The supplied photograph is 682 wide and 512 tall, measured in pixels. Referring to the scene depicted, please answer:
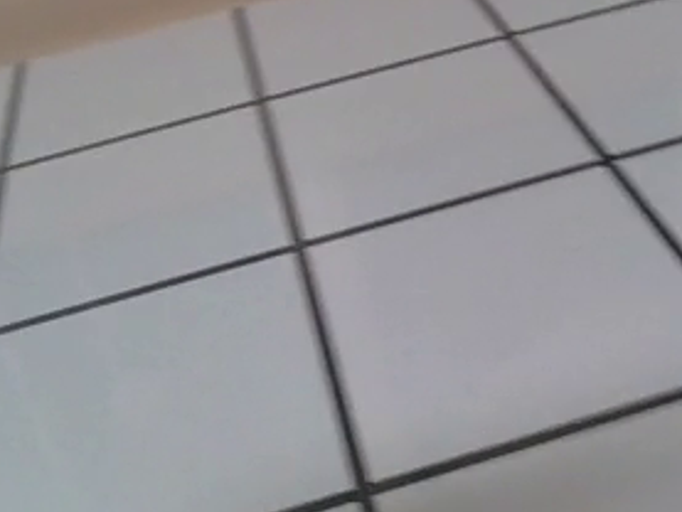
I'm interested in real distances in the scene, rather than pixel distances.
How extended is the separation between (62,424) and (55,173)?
0.445 feet

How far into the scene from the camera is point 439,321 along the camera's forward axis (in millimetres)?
259

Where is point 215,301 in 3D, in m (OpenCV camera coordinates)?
(-0.036, 0.013, 0.287)

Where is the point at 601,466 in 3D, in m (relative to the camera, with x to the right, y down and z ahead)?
(0.058, 0.047, 0.209)

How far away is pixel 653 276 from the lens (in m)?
0.255

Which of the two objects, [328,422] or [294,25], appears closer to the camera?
[328,422]

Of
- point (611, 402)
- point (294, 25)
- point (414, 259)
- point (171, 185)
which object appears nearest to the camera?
point (611, 402)

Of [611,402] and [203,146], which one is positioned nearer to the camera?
[611,402]

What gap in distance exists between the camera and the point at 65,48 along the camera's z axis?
48.3 centimetres

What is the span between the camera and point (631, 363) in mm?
231

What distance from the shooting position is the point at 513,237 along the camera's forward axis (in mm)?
280

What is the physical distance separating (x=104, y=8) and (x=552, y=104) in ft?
0.799

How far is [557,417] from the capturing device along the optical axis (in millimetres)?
223

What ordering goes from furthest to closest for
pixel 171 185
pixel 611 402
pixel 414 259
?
pixel 171 185 > pixel 414 259 > pixel 611 402

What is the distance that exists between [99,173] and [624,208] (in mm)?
188

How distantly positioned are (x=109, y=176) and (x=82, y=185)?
0.033ft

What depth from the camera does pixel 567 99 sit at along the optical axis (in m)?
0.336

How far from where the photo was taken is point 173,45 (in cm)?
43.9

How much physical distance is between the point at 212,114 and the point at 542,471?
22.0 centimetres

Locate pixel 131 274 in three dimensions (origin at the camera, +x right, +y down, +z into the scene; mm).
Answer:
(-63, 6, 306)

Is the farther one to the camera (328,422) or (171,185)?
(171,185)

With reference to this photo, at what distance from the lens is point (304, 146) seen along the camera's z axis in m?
0.346

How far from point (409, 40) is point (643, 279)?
0.587 ft
